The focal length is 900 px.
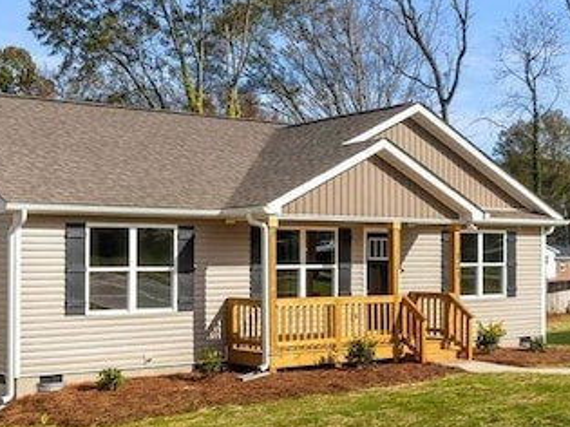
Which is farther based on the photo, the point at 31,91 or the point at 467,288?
the point at 31,91

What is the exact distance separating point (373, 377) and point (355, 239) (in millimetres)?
3372

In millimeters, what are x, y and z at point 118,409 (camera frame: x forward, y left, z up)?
(12035, 2255, -2671)

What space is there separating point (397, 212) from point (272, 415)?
588cm

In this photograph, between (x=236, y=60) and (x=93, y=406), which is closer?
(x=93, y=406)

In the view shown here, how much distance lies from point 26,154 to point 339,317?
19.4ft

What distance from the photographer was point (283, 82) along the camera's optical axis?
41.0 meters

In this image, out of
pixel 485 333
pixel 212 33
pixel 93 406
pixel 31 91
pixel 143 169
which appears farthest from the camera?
pixel 31 91

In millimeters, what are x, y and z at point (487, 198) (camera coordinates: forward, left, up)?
(19911, -4265, 313)

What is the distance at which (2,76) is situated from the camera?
152 feet

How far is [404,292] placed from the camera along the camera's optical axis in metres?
18.0

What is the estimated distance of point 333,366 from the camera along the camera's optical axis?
609 inches

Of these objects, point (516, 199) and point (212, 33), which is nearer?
point (516, 199)

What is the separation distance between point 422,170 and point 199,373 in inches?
213

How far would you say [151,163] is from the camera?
52.2ft

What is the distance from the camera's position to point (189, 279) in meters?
14.8

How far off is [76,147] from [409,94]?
27.2 metres

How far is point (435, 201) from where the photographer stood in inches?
674

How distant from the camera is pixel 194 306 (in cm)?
1492

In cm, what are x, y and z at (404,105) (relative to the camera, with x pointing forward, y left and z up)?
(1889, -239, 218)

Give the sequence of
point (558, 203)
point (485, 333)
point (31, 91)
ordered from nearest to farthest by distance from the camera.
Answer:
point (485, 333), point (31, 91), point (558, 203)

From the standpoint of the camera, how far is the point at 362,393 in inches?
530

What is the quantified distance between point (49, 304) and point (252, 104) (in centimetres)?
2972
